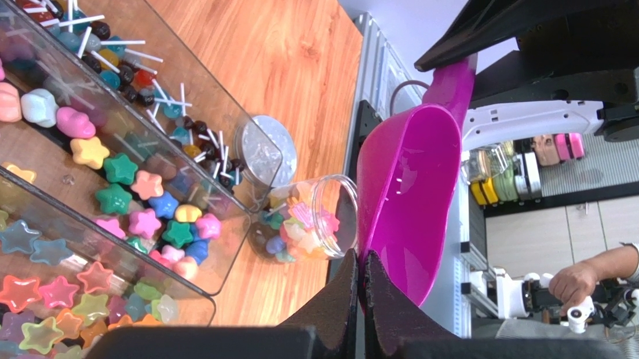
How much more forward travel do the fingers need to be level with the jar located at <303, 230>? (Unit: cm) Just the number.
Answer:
13.7
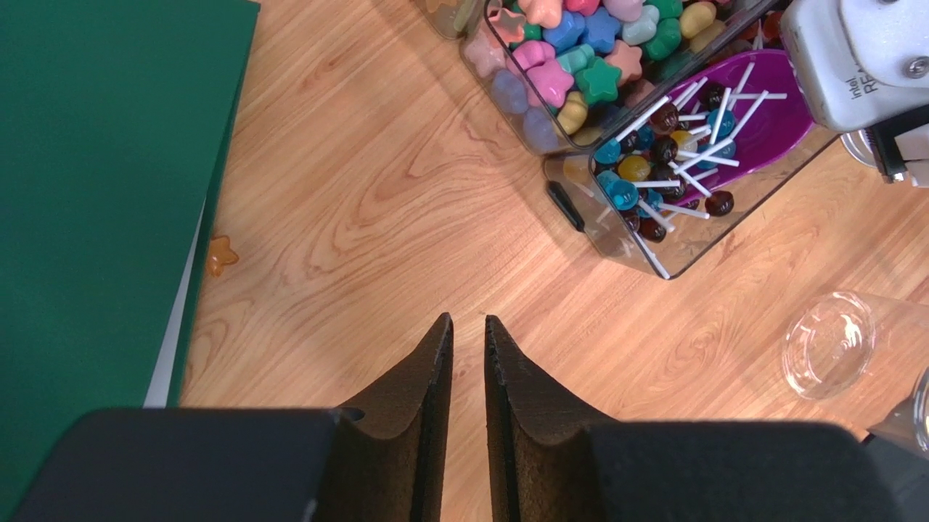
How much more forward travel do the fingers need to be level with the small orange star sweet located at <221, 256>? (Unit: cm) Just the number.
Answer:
7.7
